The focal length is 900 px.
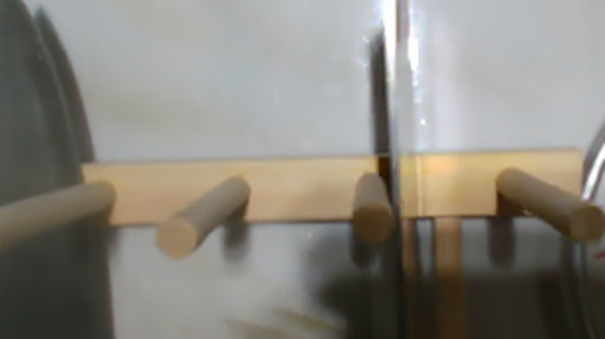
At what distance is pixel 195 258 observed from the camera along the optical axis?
299mm

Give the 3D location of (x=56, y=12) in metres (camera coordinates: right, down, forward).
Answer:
(-0.079, -0.050, 0.295)

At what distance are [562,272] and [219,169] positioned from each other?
11.7 cm

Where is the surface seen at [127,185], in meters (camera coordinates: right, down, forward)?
(-0.054, 0.005, 0.280)

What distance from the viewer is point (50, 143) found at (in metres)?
0.267

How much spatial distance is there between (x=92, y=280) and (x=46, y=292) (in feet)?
0.080

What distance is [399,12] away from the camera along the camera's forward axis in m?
0.289

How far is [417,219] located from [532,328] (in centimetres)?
5.5

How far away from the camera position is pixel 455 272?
0.941ft

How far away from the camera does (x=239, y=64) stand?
293 mm

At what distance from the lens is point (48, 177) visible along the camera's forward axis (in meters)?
0.266

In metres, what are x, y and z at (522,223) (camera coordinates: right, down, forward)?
(0.072, 0.018, 0.292)

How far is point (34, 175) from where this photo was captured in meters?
0.264

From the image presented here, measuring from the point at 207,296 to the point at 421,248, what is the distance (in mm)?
73

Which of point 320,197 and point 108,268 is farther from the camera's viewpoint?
point 108,268

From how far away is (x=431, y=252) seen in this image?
29.1 centimetres

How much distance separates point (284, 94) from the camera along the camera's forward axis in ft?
0.960

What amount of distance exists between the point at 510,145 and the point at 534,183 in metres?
0.062

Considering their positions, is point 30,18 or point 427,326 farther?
point 427,326

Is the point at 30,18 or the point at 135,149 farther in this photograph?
the point at 135,149

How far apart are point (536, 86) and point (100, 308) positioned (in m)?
0.158
